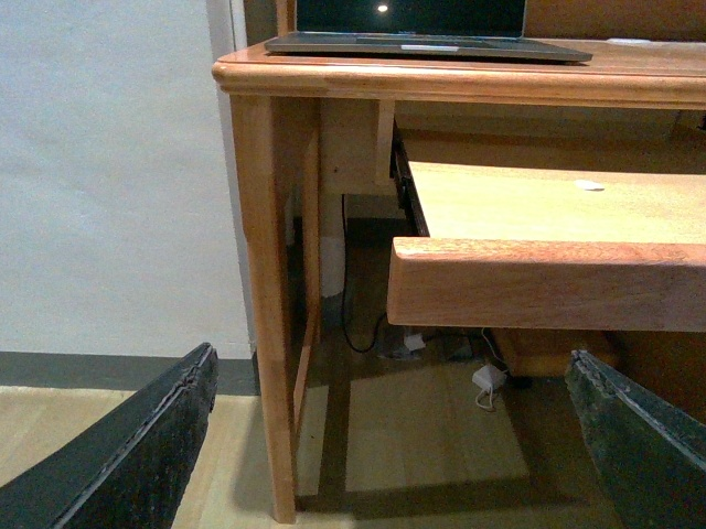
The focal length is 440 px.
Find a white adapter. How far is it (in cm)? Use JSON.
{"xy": [489, 377], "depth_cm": 103.8}
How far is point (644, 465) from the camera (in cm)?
7.7
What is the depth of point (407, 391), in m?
1.022
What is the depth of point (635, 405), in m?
0.079
